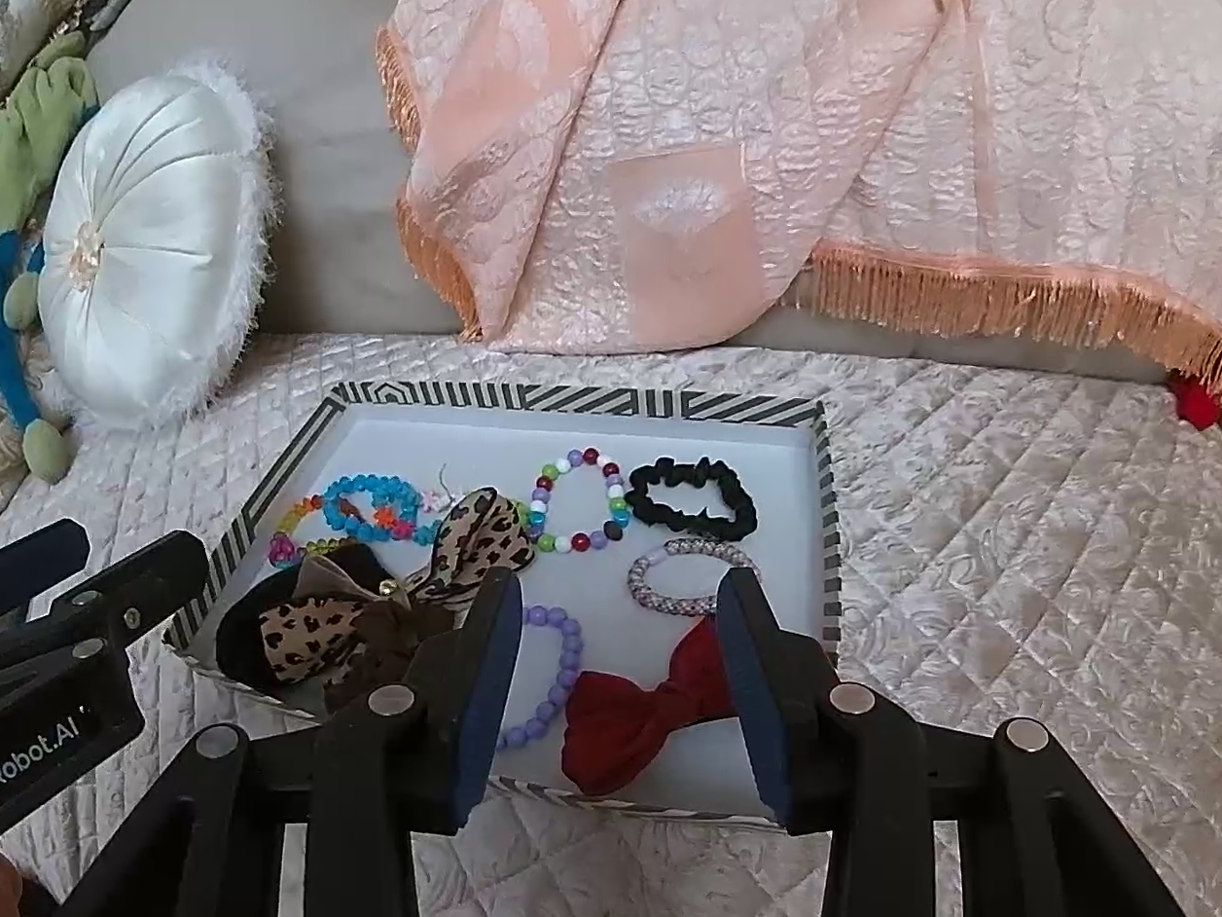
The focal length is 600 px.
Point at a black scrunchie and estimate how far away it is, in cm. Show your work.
Pixel: (671, 473)
Edges: (630, 482), (754, 507)
Span in pixels = √((754 − 630)² + (507 − 482)²) = 126 px
Actual span ≈ 7.0 cm
Depth = focal length × actual span / span in pixels = 600 × 7.0 / 126 = 33.3 cm
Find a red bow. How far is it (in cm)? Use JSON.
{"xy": [617, 723], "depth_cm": 22.1}
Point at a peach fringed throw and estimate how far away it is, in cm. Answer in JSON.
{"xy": [909, 47], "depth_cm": 27.5}
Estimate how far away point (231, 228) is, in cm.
42.2
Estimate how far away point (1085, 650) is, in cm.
21.5
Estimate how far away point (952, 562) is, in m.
0.274
